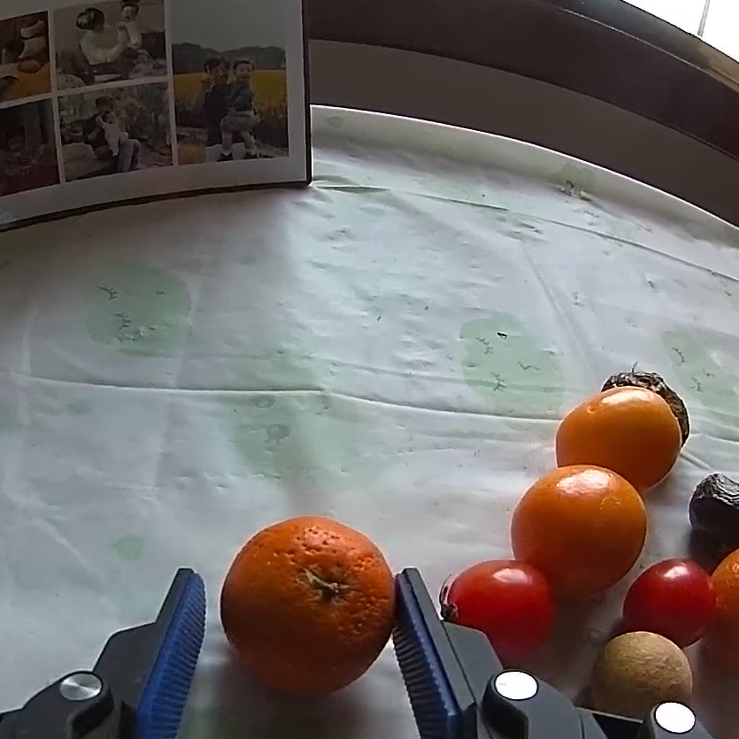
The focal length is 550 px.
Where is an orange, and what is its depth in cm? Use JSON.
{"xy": [306, 596], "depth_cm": 10.3}
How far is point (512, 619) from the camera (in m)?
0.115
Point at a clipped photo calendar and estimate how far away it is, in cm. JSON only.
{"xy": [11, 110], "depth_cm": 22.6}
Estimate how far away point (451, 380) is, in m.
0.197
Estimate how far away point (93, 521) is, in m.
0.145
